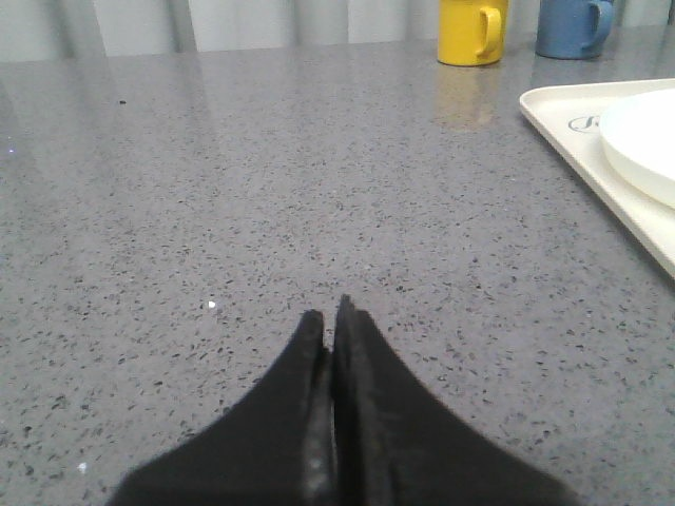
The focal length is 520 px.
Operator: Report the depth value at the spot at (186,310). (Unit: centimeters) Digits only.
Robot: 21.8
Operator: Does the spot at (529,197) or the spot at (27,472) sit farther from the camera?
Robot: spot at (529,197)
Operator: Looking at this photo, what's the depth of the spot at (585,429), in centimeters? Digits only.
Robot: 15.8
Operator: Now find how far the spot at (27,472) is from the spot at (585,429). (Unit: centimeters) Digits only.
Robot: 16.8
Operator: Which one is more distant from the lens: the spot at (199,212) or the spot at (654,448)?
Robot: spot at (199,212)
